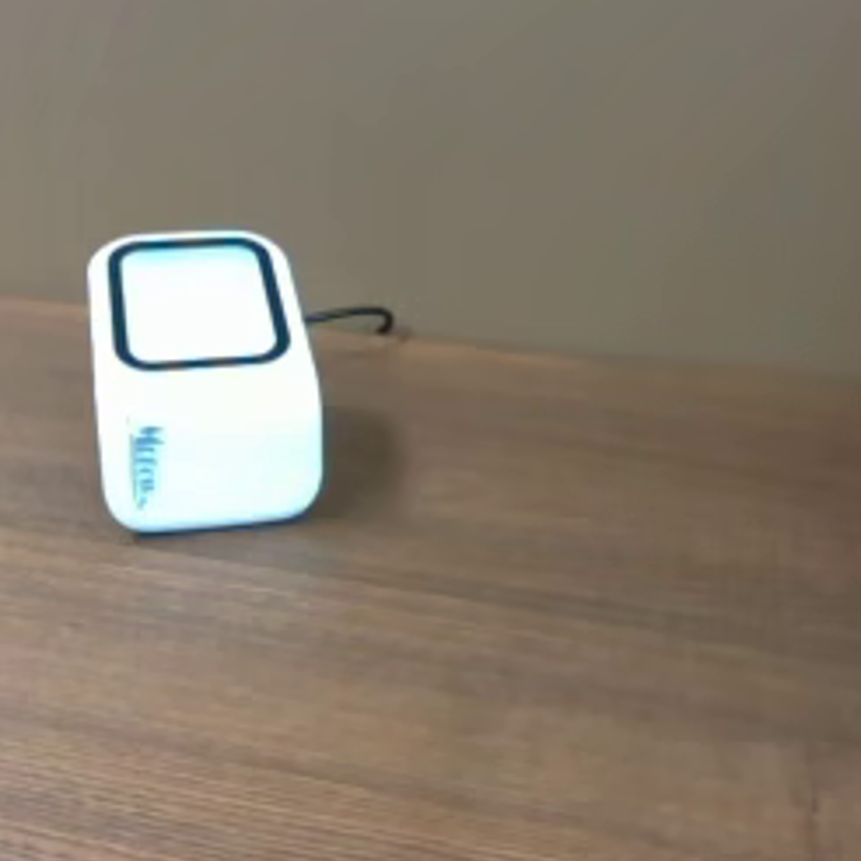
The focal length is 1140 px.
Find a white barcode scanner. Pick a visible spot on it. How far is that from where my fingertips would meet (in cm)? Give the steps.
Where the fingertips would meet: pixel (349, 778), depth ~ 9.5 cm
White barcode scanner: pixel (204, 369), depth ~ 46.5 cm
Forward = object depth - fingertip depth = 46.5 - 9.5 = 37.0 cm
Right of the fingertips ~ -6.0 cm
Down from the fingertips ~ -3.1 cm
Total distance = sqrt(forward**2 + right**2 + down**2) = sqrt(37.0**2 + (-6.0)**2 + (-3.1)**2) = 37.6 cm
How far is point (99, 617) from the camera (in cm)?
41.9
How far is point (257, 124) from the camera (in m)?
0.626
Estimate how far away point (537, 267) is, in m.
0.628
